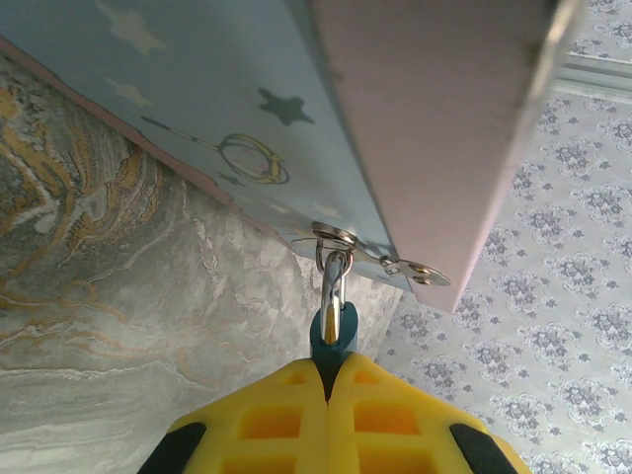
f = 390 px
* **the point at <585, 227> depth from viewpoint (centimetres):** 56.9
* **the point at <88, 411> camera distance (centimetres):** 11.7
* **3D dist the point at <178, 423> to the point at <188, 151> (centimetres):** 5.8
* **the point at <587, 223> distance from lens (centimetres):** 56.9
